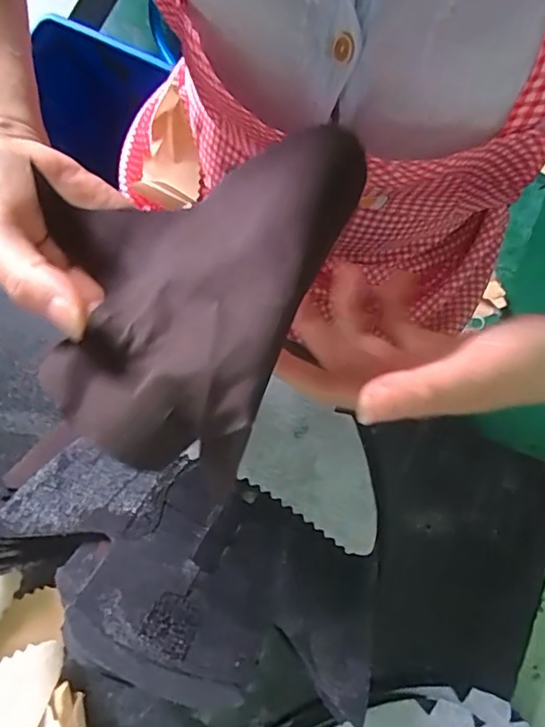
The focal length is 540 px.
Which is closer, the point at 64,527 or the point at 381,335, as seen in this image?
the point at 64,527

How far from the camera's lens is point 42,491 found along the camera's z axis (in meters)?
0.28

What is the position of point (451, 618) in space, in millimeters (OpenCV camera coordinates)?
(107, 152, 325)

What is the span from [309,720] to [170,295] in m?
0.25

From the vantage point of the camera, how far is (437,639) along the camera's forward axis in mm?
322

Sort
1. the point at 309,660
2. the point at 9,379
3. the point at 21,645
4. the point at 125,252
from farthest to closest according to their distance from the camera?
1. the point at 9,379
2. the point at 21,645
3. the point at 309,660
4. the point at 125,252

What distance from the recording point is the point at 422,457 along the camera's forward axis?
346 millimetres

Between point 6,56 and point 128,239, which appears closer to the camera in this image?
point 128,239

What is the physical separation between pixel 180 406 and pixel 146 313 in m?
0.04

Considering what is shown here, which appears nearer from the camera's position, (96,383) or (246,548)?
(96,383)

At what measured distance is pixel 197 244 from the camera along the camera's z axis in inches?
9.28

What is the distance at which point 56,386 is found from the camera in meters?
0.19

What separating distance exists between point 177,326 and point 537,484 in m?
0.26

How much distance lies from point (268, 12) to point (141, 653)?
11.18 inches

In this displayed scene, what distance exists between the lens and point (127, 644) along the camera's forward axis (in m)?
0.24

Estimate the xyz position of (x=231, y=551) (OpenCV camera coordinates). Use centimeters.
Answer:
(-2.2, 10.0, 29.0)

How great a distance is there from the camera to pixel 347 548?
29.8 centimetres

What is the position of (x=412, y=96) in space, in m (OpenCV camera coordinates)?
(0.064, -0.123, 0.250)

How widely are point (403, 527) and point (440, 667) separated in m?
0.08

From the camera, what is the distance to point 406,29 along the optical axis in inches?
9.07

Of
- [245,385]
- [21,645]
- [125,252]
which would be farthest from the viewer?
[21,645]

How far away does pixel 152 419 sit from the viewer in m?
0.20

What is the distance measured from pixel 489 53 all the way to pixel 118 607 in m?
0.29
